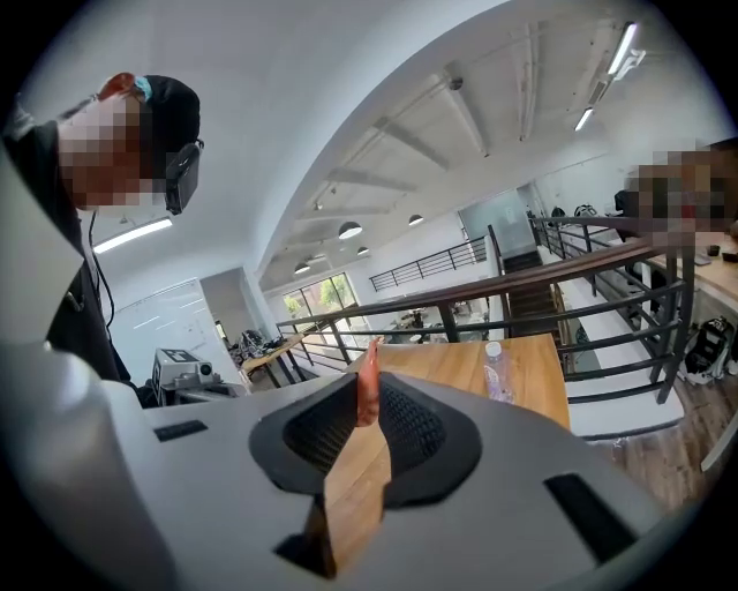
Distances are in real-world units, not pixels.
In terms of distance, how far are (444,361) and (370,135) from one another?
143.91 inches

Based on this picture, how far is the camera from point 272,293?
17.950 ft

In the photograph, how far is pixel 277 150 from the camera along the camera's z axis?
1382mm

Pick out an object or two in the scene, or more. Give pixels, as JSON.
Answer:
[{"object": "shrimp", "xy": [370, 382]}, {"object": "clear water bottle", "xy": [495, 371]}, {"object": "railing", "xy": [599, 271]}]

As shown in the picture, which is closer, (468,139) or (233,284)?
(468,139)

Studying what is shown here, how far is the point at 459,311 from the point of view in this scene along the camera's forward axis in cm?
696.4

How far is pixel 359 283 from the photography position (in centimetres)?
782.6

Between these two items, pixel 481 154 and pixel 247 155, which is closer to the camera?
pixel 247 155

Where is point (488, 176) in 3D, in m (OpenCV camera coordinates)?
(3.563, -3.424, 4.136)

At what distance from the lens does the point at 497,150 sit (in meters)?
3.52

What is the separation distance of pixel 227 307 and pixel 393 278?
622.1 centimetres

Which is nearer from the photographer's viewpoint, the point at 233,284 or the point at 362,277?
the point at 233,284

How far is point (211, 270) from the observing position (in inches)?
95.16

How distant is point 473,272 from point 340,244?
4932mm

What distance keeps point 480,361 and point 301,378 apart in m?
2.76

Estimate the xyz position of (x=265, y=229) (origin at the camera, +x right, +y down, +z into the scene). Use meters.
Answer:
(-1.384, -0.793, 2.039)

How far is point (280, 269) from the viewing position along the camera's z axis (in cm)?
544.0

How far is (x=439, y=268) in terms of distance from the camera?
604.8cm
